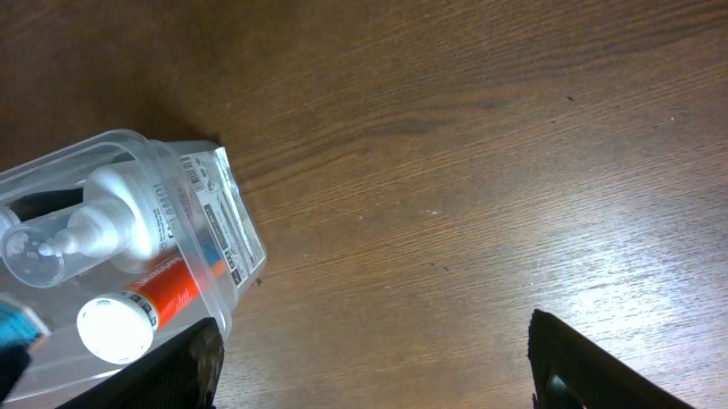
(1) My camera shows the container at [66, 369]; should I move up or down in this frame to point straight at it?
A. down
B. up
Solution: A. down
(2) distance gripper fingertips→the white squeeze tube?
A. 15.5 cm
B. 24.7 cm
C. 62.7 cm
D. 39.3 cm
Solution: A. 15.5 cm
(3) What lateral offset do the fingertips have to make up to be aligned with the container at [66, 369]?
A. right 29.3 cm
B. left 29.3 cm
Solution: B. left 29.3 cm
